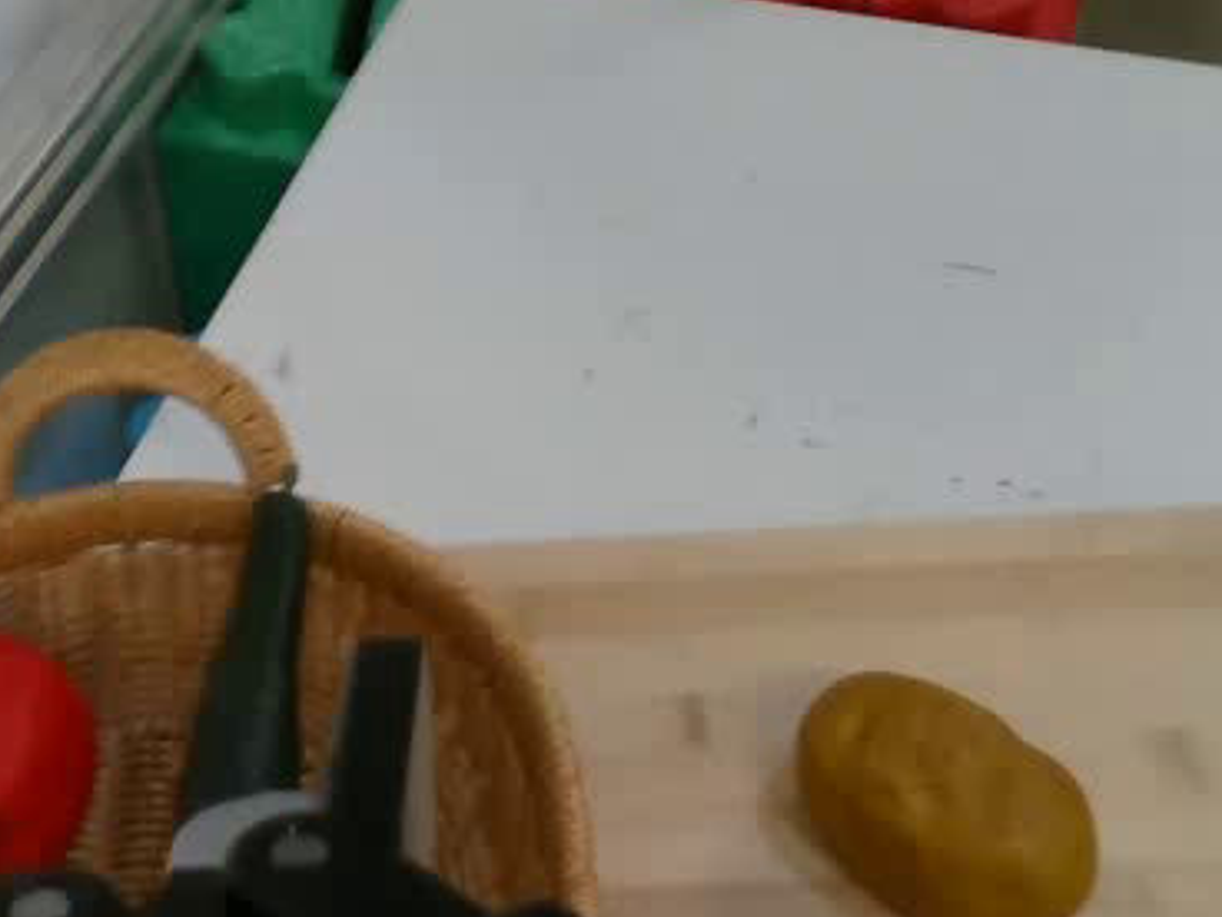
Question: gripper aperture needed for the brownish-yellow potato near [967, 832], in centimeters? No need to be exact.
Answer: 6 cm

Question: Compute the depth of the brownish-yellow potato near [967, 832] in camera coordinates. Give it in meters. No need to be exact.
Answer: 0.57 m

